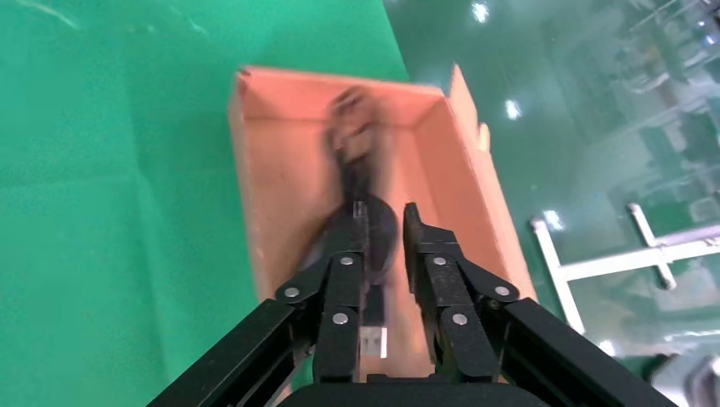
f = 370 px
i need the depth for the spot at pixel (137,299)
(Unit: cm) roughly 22.3 cm
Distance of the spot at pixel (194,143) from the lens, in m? roughly 0.272 m
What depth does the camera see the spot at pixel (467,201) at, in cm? roughly 32.4 cm
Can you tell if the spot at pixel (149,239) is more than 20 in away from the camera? no
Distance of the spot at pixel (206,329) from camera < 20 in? yes
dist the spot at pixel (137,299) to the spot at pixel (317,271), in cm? roughly 17.0 cm
